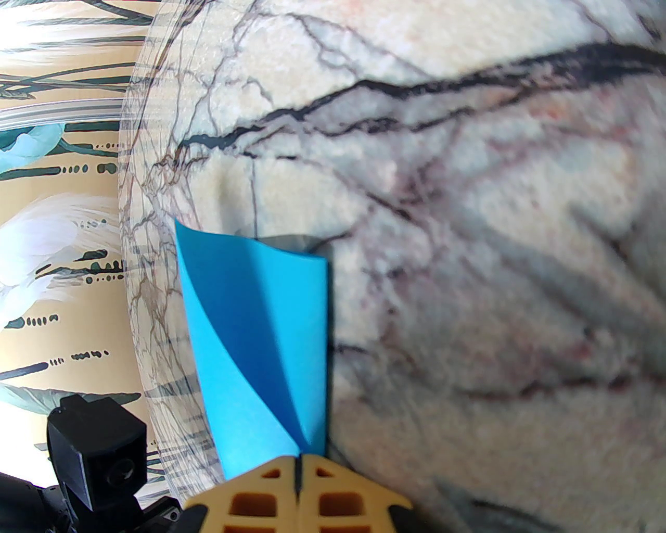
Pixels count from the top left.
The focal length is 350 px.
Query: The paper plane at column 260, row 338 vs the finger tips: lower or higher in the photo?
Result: In the photo, the paper plane at column 260, row 338 appears higher than the finger tips.
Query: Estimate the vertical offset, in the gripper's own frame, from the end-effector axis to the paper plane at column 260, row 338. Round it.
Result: Shift 2 centimeters up.
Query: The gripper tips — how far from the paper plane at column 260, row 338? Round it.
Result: About 3 centimeters from the paper plane at column 260, row 338.
